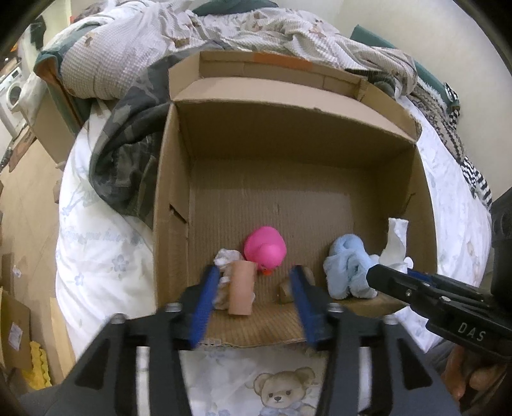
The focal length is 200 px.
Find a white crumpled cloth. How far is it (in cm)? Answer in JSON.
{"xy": [225, 257], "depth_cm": 19.1}
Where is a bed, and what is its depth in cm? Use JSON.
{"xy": [93, 252], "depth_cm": 18.8}
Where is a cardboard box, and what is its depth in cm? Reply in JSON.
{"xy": [172, 179], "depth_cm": 14.9}
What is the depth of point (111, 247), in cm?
19.5
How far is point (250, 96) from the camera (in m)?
0.149
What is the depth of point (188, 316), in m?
0.070
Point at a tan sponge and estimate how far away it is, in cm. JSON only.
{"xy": [242, 288], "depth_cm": 17.0}
